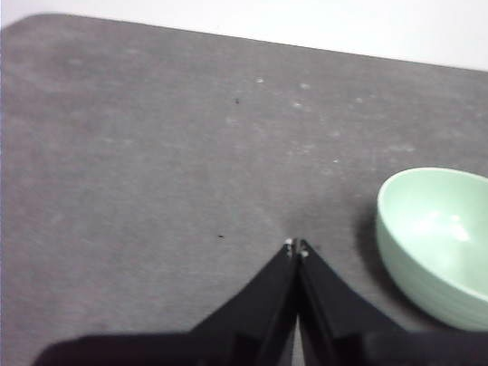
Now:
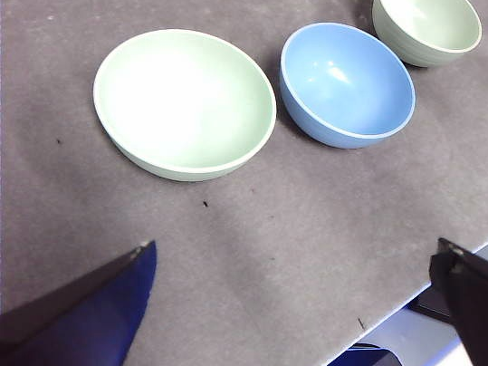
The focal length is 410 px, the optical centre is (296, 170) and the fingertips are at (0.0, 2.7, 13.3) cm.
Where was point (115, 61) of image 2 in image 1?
[399, 184]
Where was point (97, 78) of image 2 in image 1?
[381, 192]
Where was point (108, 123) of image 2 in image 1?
[394, 231]
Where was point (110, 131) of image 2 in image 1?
[397, 238]
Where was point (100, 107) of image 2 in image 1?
[386, 216]
